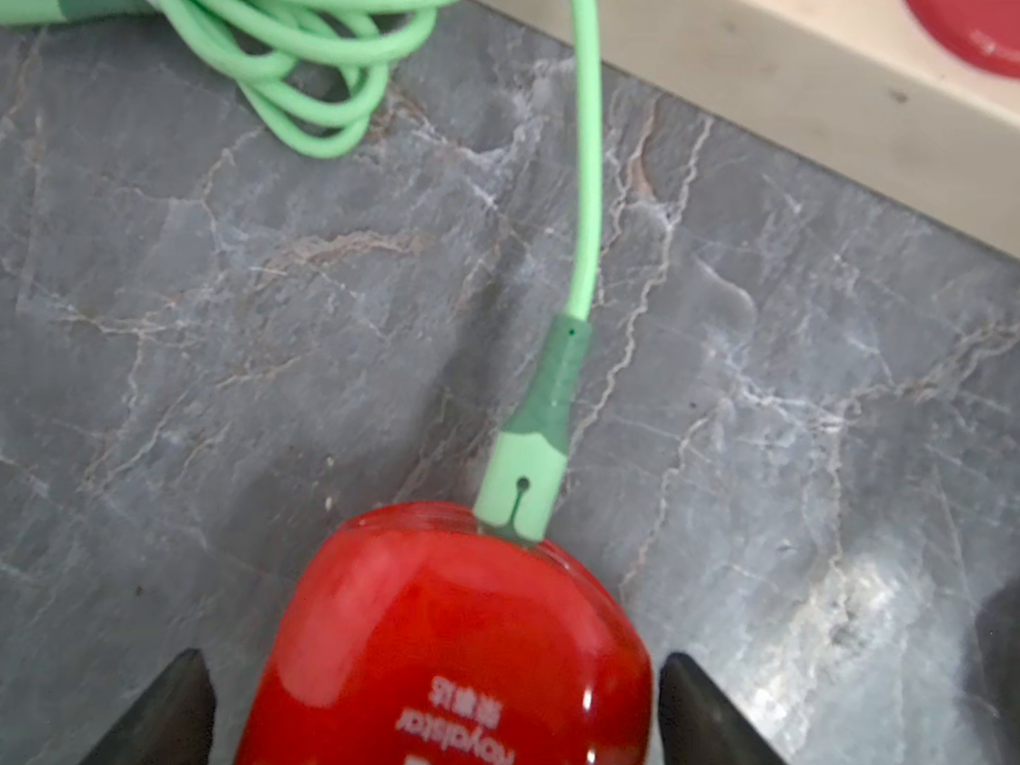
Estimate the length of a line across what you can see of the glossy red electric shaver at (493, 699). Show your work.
True size ≈ 4.9 cm
Opposite edges: (256, 699), (651, 699)
Size in the image = 651 - 256 = 395 px
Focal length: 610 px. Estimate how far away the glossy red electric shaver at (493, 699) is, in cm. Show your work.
Depth = focal length * true size / size in the image = 610 * 4.9 / 395 = 7.6 cm
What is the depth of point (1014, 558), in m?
0.10
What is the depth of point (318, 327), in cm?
10.8
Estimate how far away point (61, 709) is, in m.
0.11
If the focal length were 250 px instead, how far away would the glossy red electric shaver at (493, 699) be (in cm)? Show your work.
Depth = focal length * true size / size in the image = 250 * 4.9 / 395 = 3.1 cm
